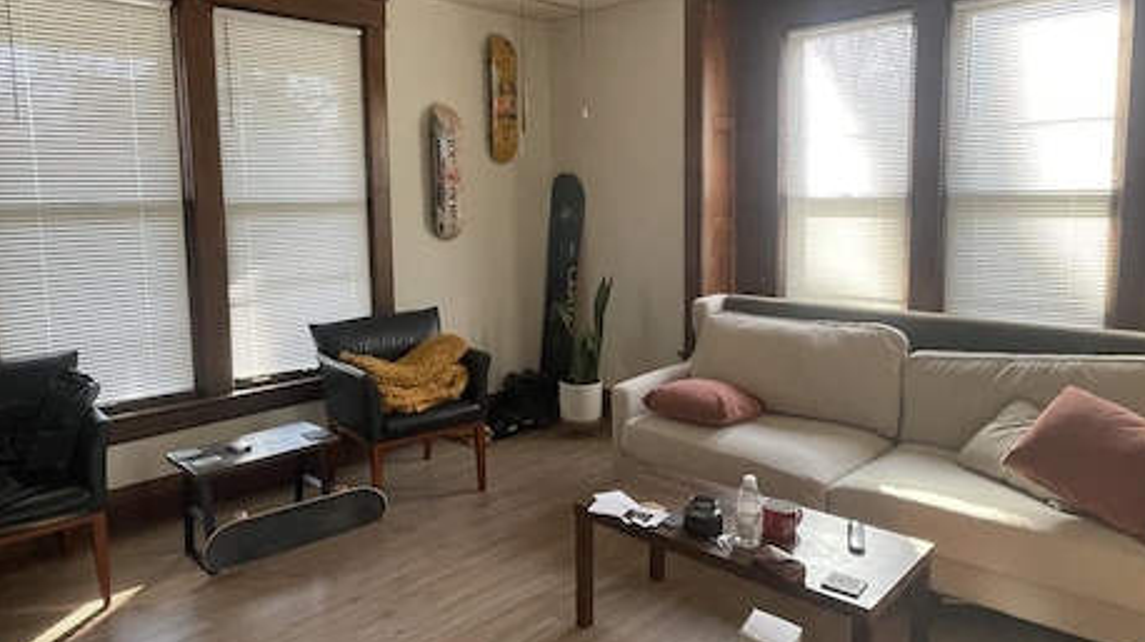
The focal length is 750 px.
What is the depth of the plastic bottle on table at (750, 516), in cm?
217.8
